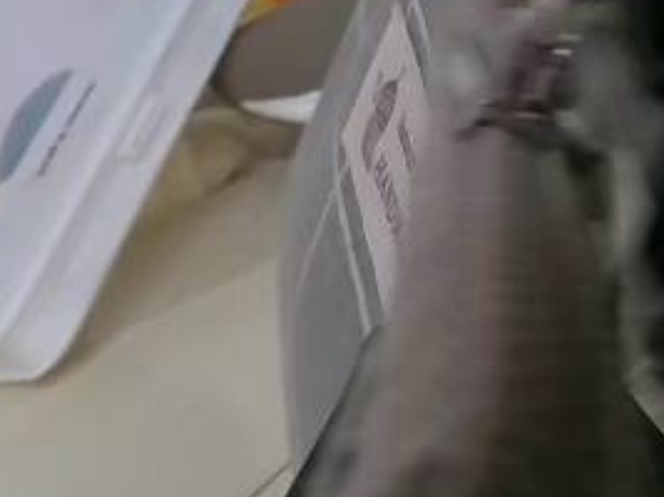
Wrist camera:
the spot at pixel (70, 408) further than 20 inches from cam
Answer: Nope.
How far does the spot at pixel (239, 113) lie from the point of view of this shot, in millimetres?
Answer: Its depth is about 410 millimetres.
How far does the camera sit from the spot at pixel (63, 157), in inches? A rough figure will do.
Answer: Roughly 15 inches.
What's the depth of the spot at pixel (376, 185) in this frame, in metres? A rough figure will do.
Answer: It's 0.13 metres away.
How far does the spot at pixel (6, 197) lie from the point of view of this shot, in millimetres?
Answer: Its depth is about 398 millimetres.
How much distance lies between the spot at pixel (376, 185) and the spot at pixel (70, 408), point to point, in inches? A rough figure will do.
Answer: Around 9 inches, point to point.
